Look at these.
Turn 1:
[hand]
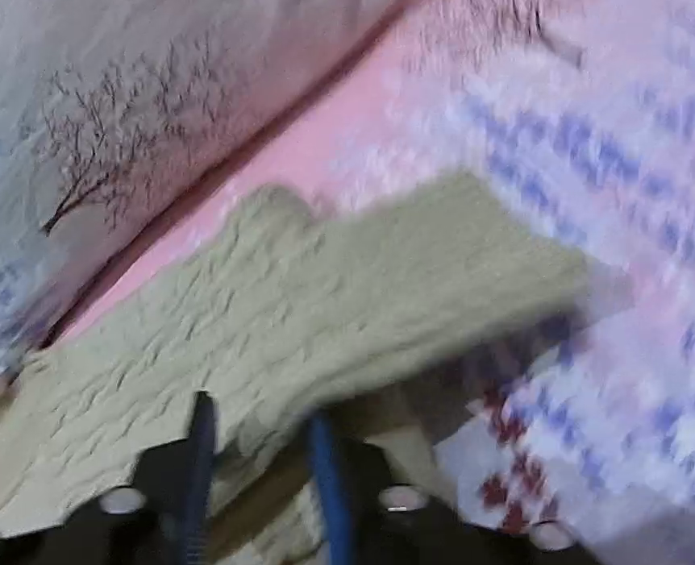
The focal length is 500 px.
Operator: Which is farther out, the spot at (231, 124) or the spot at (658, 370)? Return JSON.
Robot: {"value": "spot at (231, 124)"}
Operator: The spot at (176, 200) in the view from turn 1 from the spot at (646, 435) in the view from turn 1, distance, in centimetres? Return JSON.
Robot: {"value_cm": 26.4}
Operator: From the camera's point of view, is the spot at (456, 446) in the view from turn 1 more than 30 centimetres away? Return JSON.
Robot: {"value": false}
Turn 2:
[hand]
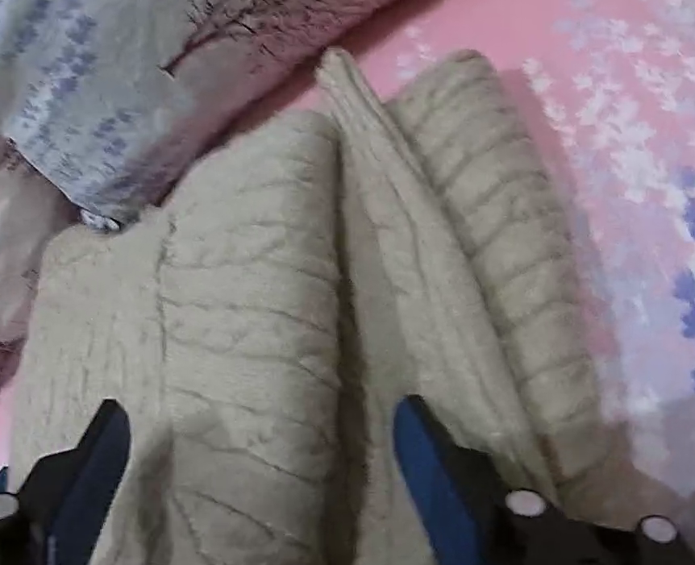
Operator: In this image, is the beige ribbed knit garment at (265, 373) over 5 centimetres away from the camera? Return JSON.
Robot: {"value": true}
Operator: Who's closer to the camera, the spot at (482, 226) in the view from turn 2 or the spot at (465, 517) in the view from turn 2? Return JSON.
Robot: {"value": "spot at (465, 517) in the view from turn 2"}
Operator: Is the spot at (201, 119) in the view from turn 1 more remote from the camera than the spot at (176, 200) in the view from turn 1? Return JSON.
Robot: {"value": false}
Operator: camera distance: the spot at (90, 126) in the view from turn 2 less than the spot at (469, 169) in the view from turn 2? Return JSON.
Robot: {"value": false}
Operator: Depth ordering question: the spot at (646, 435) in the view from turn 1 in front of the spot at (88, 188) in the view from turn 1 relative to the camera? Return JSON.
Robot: {"value": true}
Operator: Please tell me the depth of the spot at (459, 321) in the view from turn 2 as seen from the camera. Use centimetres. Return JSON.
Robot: {"value_cm": 11.7}
